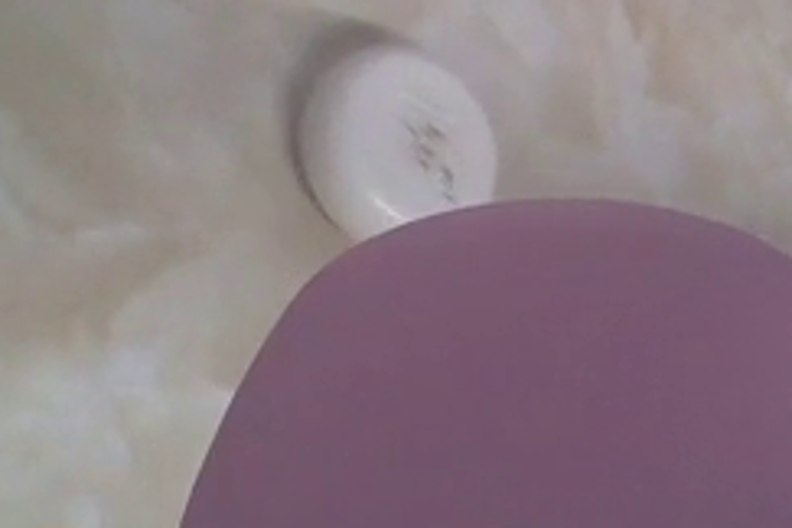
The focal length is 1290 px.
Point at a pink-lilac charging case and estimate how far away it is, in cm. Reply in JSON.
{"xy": [539, 477], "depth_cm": 7.1}
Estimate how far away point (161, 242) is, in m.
0.263
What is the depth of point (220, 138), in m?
0.280
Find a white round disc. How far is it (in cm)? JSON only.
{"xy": [399, 135], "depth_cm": 28.5}
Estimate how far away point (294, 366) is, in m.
0.079
